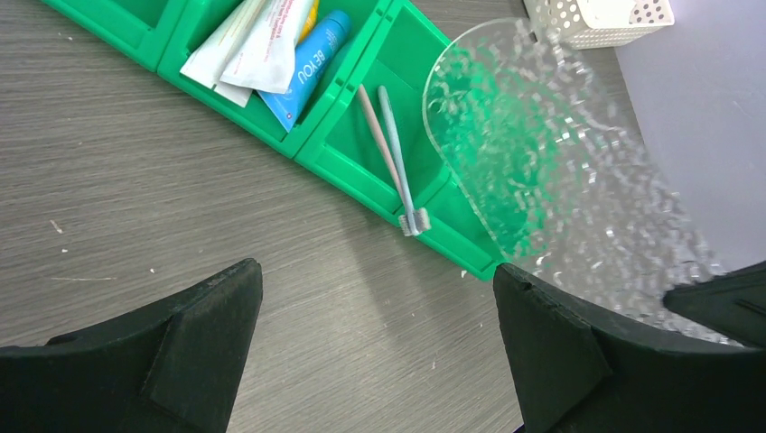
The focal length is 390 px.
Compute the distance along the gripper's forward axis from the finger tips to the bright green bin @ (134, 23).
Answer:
approx. 203mm
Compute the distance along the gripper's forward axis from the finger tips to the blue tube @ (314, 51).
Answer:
approx. 240mm
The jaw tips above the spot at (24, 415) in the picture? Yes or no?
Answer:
yes
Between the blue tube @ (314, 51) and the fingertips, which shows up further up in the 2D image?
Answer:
the blue tube @ (314, 51)
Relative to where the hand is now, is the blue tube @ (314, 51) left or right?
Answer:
left
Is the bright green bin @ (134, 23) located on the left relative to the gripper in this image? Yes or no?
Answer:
yes
